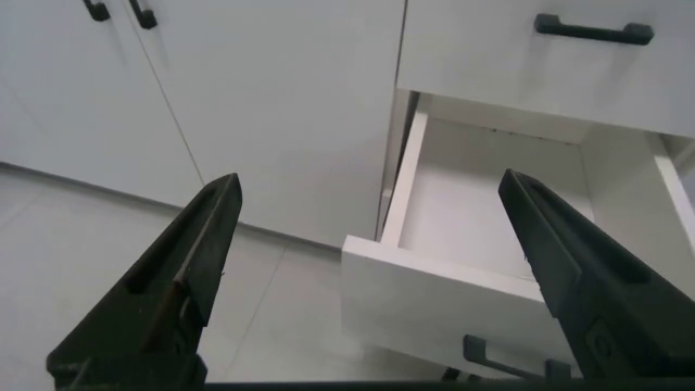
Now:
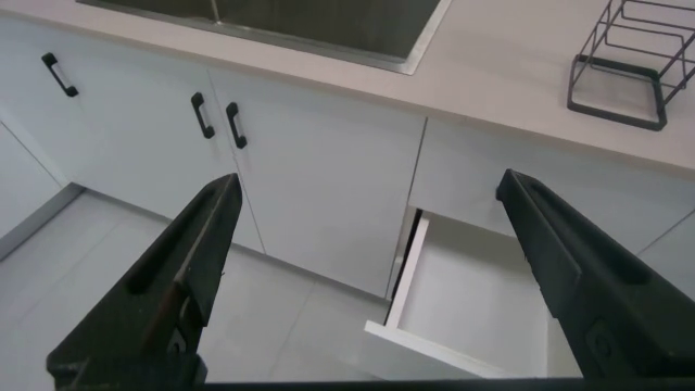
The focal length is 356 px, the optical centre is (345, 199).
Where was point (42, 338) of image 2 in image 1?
out of view
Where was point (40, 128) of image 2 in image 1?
out of view
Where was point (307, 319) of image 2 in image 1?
[277, 295]
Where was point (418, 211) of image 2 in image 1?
[412, 99]
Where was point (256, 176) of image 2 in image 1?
[178, 78]
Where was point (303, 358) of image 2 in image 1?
[274, 344]
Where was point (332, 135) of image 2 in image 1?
out of view
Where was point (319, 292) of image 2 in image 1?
[291, 261]
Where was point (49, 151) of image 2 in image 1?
out of view
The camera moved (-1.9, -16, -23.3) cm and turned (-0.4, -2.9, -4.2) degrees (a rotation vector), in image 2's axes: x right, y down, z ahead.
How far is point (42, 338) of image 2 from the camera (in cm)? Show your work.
Match in image 1: out of view, so can't triangulate
Depth by eye: about 102.5 cm
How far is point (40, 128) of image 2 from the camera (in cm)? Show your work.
Match in image 1: out of view, so can't triangulate
Depth by eye: about 103.7 cm
